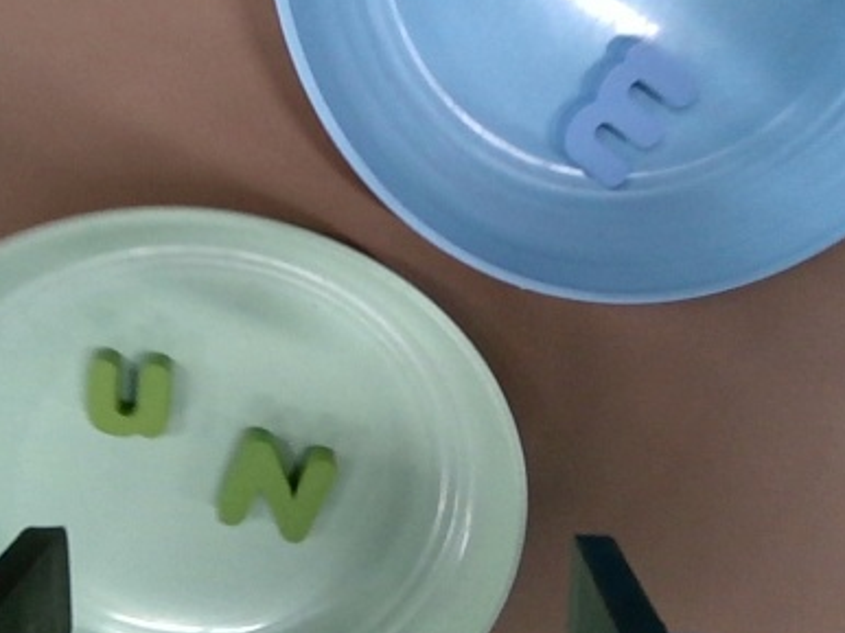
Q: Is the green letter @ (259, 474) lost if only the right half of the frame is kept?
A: yes
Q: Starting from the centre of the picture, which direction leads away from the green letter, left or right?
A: right
